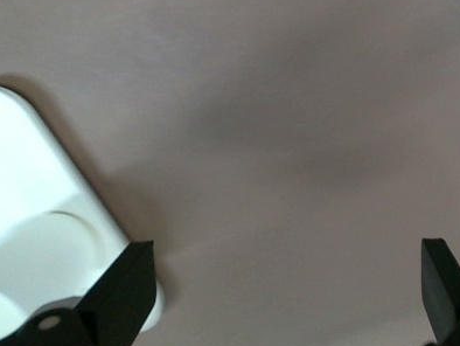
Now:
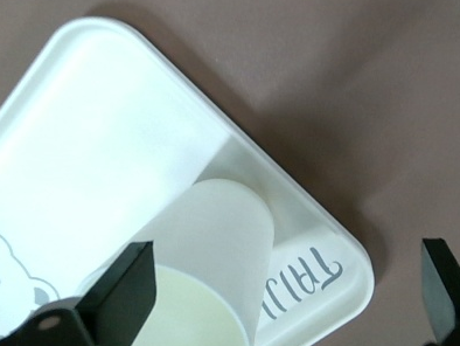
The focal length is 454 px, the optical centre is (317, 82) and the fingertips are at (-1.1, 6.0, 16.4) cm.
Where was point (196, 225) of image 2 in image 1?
[25, 250]
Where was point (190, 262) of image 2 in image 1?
[14, 285]
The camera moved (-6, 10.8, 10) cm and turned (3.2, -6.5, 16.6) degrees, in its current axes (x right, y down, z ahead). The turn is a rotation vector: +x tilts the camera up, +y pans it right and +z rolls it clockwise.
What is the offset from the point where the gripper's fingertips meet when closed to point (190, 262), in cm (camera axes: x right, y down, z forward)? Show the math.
Match in image 1: (14, 285)
Lens distortion: small
Without the rotation = (14, 285) rotated by (-3.2, 6.5, -16.6) degrees = (145, 373)
Parallax in y = 373 - 262 = 111 px
Pixels from centre = 373 - 82 = 291 px
Depth = (focal length * move down - pixels from centre * move ahead) / parallax = (454 * 10.8 - 291 * 10) / 111 = (4903.2 - 2910) / 111 = 1993.2 / 111 = 18.0 cm
Right of the camera = (x - centre x) * depth / focal length = (190 - 317) * 18.0 / 454 = -5.0 cm
Down from the camera = (y - centre y) * depth / focal length = (262 - 82) * 18.0 / 454 = 7.1 cm
Offset = (right, down, depth) - fingertips = (-5.0, 7.1, 18.0) - (-1.1, 6.0, 16.4) = (-3.9, 1.1, 1.6) cm
Is that point where the fingertips would close? maybe
